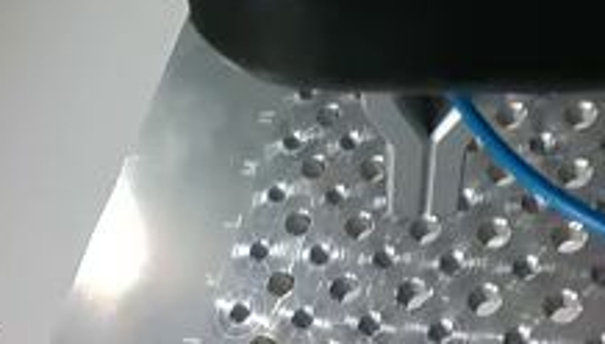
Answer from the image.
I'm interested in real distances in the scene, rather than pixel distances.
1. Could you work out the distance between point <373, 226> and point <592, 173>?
The vector from point <373, 226> to point <592, 173> has a length of 6.4 centimeters.
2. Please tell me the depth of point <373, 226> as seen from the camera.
Seen from the camera, point <373, 226> lies at a depth of 24.6 centimeters.
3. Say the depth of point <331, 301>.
The distance between the camera and point <331, 301> comes out to 23.8 centimeters.
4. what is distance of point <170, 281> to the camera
The distance between the lens and point <170, 281> is 26.2 centimeters.
